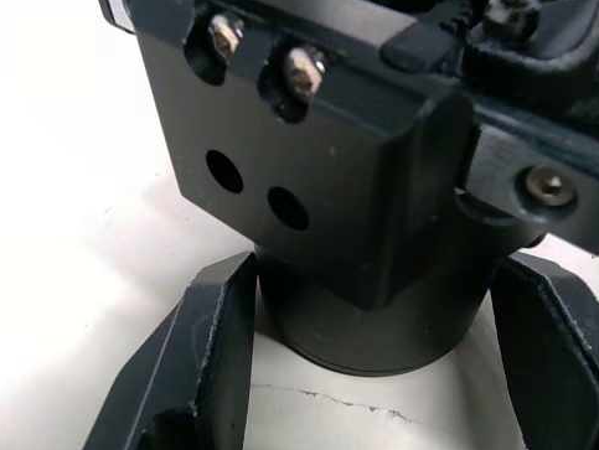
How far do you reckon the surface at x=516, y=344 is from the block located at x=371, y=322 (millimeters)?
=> 24
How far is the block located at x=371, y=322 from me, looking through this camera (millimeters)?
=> 72
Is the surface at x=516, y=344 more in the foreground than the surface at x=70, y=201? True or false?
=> true
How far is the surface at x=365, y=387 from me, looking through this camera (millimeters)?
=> 90
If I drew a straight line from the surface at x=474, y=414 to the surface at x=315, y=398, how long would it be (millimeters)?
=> 29
